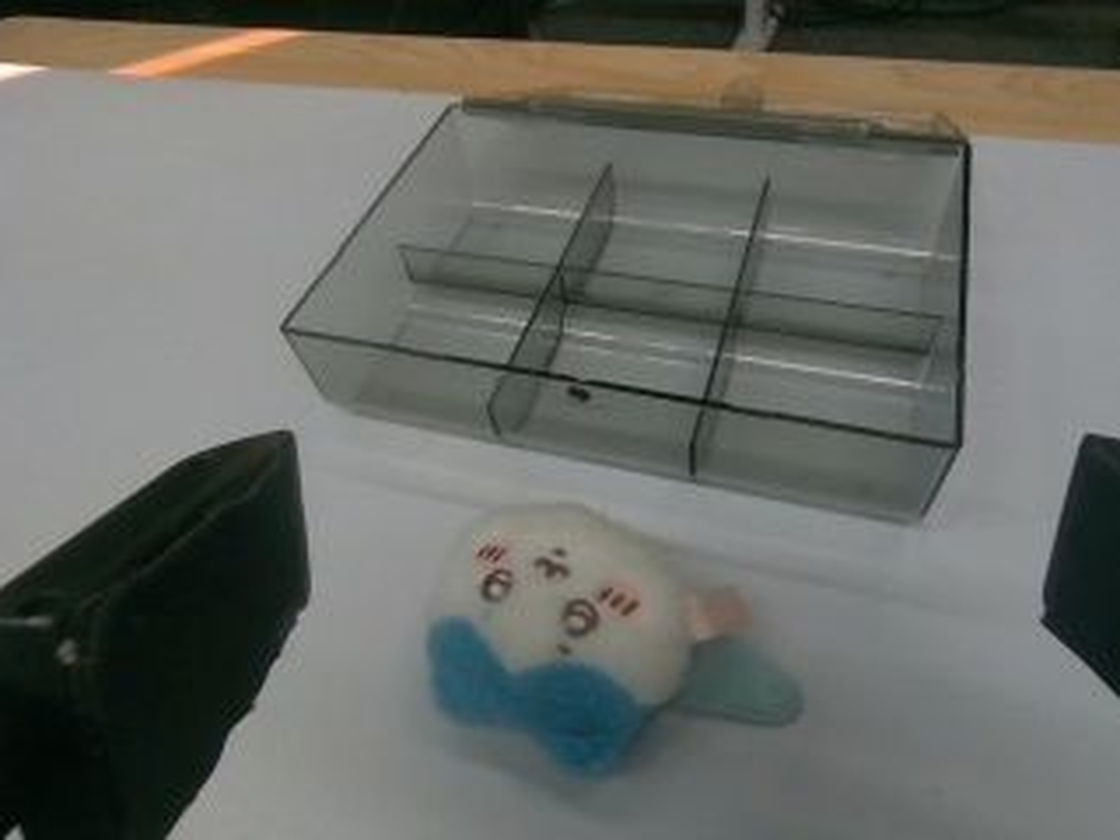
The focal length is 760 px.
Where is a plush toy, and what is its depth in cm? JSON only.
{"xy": [579, 642], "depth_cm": 16.6}
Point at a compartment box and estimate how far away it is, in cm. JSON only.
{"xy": [638, 288], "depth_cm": 24.9}
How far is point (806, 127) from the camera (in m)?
0.257
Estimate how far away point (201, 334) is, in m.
0.288
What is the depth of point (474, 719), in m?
0.173
